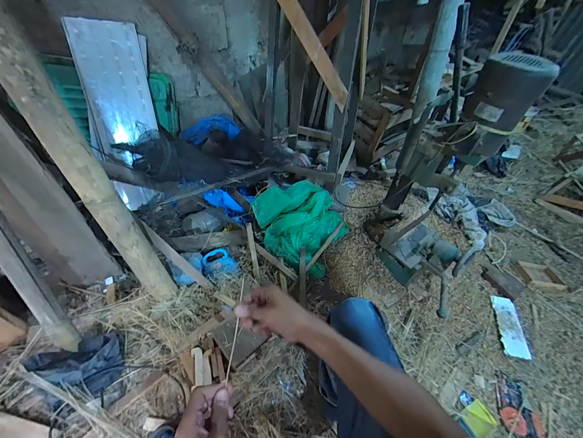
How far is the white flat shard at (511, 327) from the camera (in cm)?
94.8
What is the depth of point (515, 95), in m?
0.525
